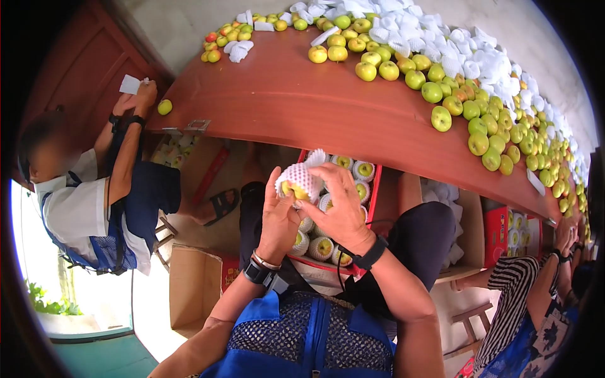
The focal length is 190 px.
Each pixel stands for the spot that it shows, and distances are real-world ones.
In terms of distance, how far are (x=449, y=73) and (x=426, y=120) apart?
0.734 feet

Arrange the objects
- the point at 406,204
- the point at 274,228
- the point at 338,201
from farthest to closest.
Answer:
1. the point at 406,204
2. the point at 274,228
3. the point at 338,201

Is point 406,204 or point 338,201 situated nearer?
point 338,201

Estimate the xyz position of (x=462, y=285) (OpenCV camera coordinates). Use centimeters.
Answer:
(68.9, 40.5, 58.9)

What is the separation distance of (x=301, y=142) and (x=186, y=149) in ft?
1.927

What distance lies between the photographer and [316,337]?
0.686 ft

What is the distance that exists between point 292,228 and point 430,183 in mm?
650

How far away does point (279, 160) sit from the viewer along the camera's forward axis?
91.4cm

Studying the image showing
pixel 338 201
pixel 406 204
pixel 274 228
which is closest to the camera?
pixel 338 201

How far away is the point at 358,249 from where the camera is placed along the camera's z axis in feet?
0.922

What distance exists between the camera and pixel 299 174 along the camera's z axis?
0.309 meters

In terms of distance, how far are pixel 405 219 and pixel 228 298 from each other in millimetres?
372

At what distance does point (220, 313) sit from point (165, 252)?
86.8 cm

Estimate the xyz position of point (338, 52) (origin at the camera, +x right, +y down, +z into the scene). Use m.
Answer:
(0.093, -0.450, 0.482)

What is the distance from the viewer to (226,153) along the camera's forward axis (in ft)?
3.013

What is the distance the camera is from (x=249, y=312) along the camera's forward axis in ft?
0.845

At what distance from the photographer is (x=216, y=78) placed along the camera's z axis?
0.590 meters

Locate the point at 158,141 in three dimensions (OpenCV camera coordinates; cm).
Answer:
(-73.5, -26.5, 71.6)

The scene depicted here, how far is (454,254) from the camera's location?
1.924 ft

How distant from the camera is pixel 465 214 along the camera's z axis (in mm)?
578

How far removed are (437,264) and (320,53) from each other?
65.0cm

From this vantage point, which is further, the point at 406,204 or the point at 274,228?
the point at 406,204
